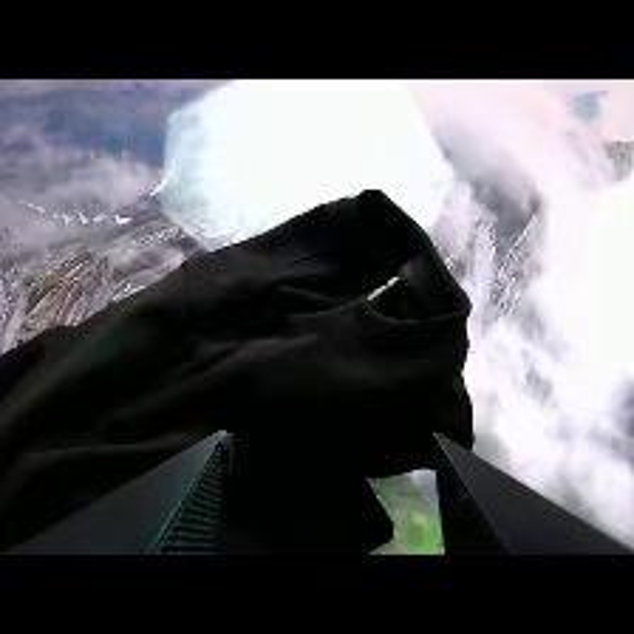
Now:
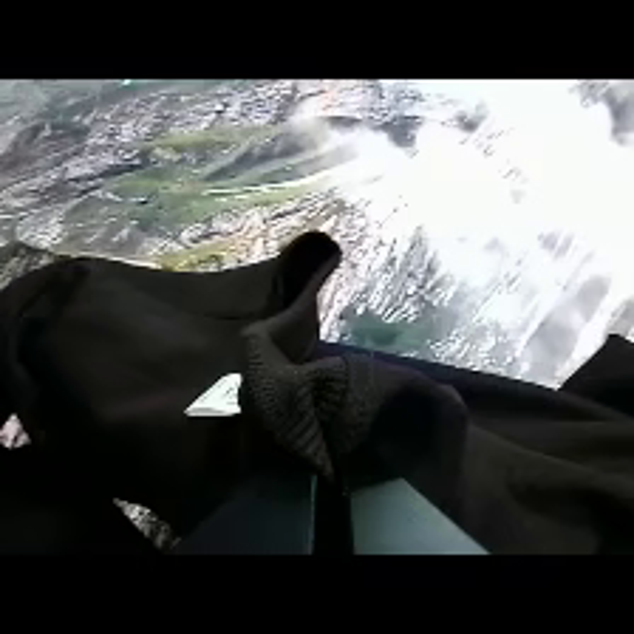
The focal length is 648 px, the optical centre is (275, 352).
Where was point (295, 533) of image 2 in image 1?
on the gripper
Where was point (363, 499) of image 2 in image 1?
on the gripper
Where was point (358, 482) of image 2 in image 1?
on the gripper
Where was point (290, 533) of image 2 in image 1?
on the gripper
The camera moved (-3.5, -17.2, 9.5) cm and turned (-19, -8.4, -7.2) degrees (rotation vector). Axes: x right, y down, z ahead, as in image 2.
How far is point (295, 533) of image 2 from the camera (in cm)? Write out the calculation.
Match in image 1: it moves with the camera, so can't triangulate
Estimated depth: about 11.0 cm
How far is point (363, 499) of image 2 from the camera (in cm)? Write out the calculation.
Match in image 1: it moves with the camera, so can't triangulate
Estimated depth: about 12.4 cm
